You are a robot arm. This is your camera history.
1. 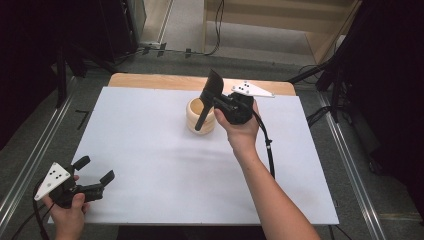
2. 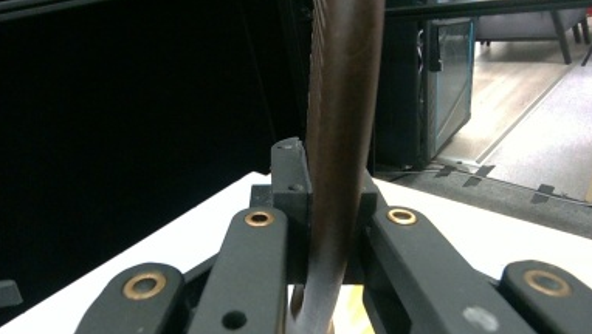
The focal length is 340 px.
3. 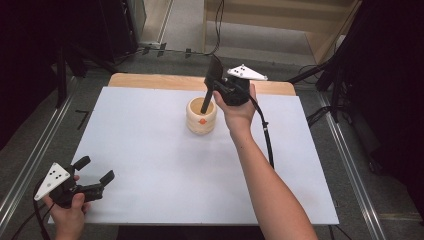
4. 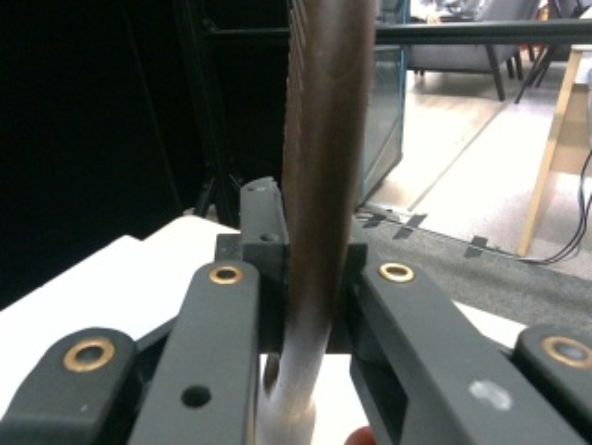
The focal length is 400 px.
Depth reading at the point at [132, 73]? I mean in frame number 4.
3.9ft
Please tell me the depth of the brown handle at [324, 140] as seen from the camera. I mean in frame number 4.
0.2ft
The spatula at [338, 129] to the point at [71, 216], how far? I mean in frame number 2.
4.0ft
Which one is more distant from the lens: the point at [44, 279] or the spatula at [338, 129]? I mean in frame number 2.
the point at [44, 279]
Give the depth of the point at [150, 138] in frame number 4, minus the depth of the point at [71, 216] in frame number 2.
0.8ft
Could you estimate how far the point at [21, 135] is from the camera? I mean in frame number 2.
3.0ft
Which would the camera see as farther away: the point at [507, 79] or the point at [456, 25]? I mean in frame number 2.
the point at [507, 79]
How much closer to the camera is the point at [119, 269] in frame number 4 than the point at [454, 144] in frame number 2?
4.8ft
